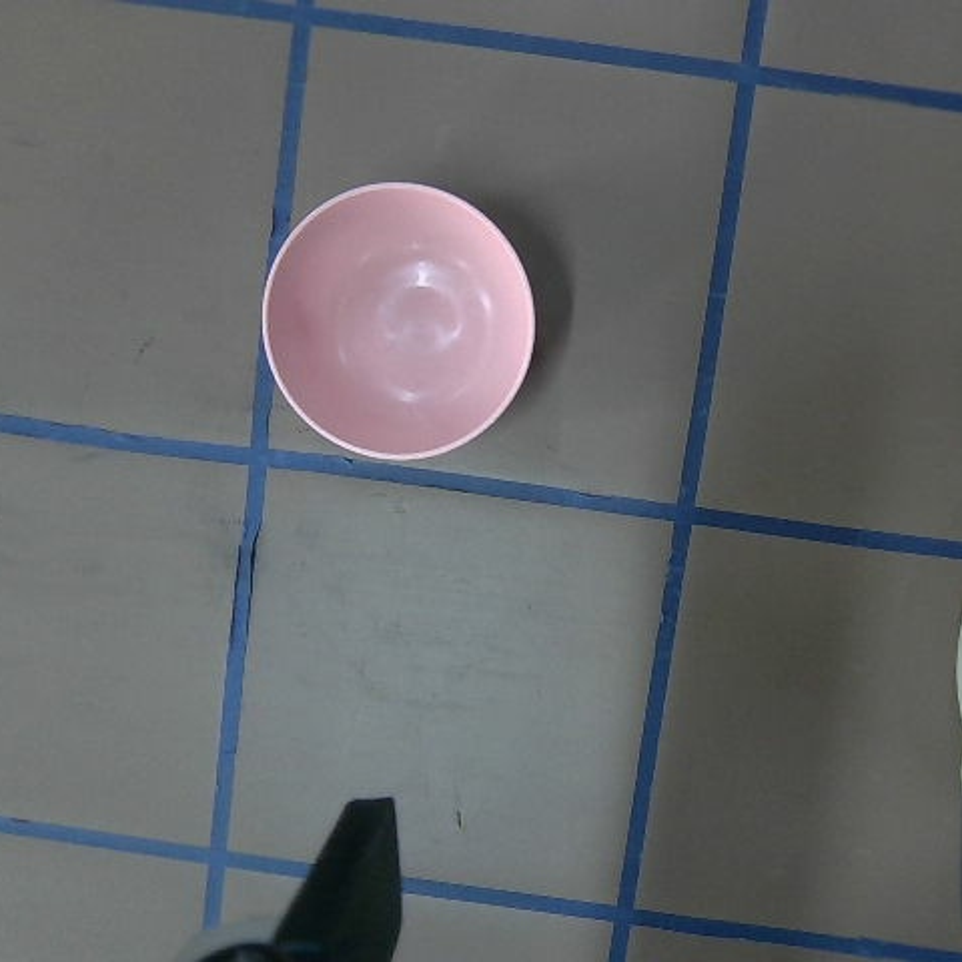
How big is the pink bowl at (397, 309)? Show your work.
Actual size: about 13.4 cm
Edge pixels: (398, 185), (398, 457)
Size in pixels = 457 - 185 = 272 px
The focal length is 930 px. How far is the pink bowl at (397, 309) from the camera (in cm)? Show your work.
Distance = focal length * actual size / size in pixels = 930 * 13.4 / 272 = 45.8 cm
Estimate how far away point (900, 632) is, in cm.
52.3
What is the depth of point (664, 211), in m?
0.503
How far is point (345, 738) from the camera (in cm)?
53.6
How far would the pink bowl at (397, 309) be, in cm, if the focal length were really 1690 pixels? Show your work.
Distance = focal length * actual size / size in pixels = 1690 * 13.4 / 272 = 83.3 cm
